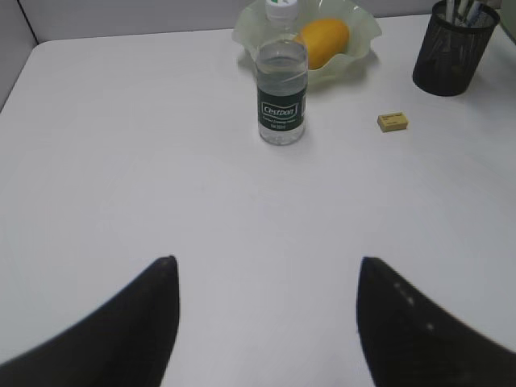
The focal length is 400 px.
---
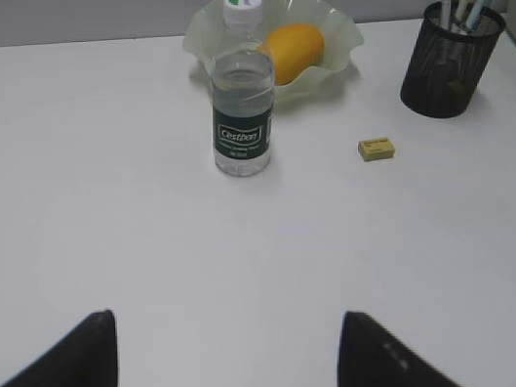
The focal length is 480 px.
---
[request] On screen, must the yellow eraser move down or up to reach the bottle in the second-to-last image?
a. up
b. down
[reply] a
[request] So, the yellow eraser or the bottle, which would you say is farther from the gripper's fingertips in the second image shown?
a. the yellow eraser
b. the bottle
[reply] a
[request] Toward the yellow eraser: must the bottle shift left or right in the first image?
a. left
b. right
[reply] b
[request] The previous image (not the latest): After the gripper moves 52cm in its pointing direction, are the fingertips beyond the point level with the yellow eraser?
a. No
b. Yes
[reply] b
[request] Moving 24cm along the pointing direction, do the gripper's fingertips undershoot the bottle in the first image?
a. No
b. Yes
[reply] b
